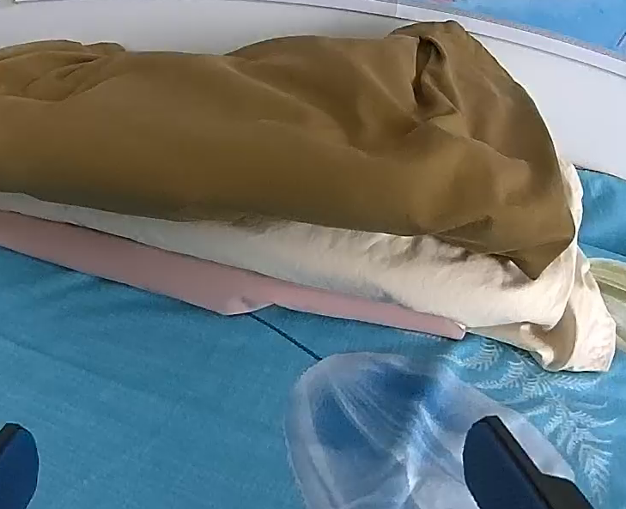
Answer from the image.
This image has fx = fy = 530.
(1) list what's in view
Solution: stacked folded cloths, patterned blue fabric, dark gripper tips
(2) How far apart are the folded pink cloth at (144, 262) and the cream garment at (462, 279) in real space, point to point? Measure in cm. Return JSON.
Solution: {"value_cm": 20.3}
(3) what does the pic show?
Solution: A stack of folded fabric items lies on a blue patterned cloth, with two dark gripper tips at the bottom edge.
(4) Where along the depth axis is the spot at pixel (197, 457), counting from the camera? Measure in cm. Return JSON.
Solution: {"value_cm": 23.2}
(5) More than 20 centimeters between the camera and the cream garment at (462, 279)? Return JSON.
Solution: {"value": true}
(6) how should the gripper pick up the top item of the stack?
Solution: Pinch it gently by a loose fold and lift slowly so the layers below don't get dragged along.
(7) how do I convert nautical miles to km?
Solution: Multiply the nautical miles by 1.852 to get kilometres.
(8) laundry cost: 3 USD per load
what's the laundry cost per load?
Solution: 3 USD per load
